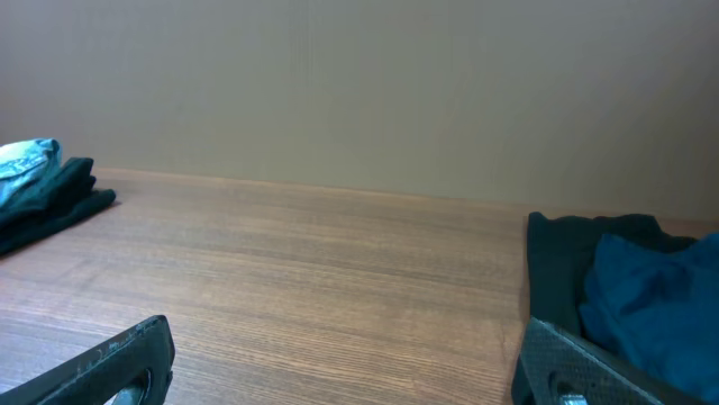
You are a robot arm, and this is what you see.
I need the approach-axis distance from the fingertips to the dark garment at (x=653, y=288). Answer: Approximately 0.217 m.
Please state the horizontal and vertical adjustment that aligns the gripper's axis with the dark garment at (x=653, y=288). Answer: Move 0.290 m to the right and 0.153 m down.
